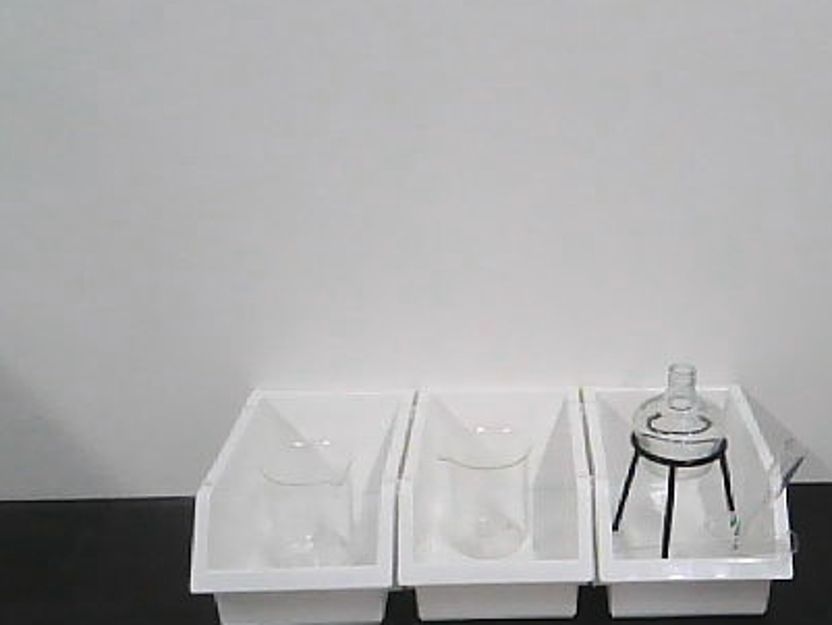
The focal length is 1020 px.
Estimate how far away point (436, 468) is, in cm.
99.1
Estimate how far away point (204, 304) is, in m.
0.941
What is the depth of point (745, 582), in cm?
81.4
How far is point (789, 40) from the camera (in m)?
0.869
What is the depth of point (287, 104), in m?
0.873
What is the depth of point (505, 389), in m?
0.985
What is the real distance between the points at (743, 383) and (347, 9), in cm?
49.0
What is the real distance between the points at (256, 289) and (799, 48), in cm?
52.6
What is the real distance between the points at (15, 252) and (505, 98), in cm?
46.0
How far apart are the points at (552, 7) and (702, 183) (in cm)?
19.9
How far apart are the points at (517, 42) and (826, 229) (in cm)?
32.3
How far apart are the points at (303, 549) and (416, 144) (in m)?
0.376
